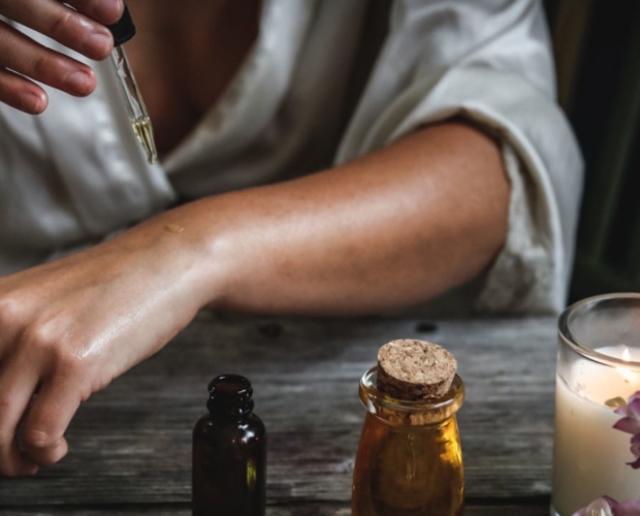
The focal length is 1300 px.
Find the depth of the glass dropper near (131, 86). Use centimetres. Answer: 58.9 cm.
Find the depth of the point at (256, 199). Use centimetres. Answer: 66.0 cm.
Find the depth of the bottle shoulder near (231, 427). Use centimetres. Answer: 53.3 cm.
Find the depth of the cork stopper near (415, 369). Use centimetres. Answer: 50.0 cm.
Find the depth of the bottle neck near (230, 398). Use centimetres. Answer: 52.5 cm.
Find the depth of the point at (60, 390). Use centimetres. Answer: 54.8 cm.
